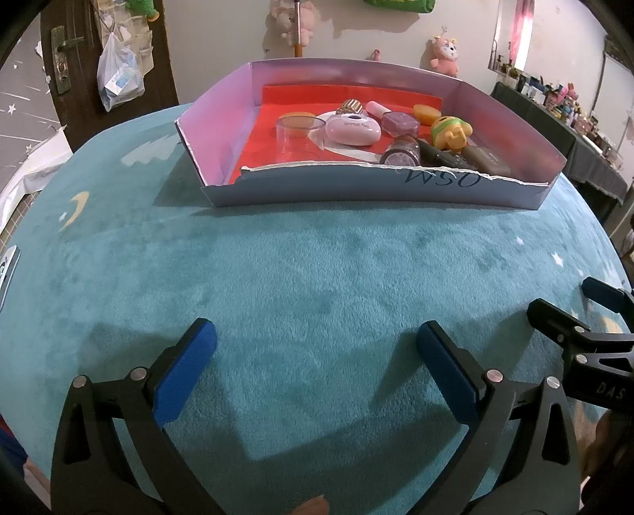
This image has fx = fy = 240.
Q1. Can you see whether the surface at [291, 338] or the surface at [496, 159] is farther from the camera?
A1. the surface at [496, 159]

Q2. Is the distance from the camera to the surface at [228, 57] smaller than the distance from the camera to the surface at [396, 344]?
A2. no

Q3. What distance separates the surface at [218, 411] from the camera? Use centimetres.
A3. around 8.6 cm

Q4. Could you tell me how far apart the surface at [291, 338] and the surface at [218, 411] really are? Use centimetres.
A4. around 5.0 cm

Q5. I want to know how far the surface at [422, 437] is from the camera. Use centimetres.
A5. around 7.8 cm

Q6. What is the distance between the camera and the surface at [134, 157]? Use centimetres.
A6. around 22.4 cm

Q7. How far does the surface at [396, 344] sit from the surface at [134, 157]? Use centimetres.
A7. around 32.8 cm

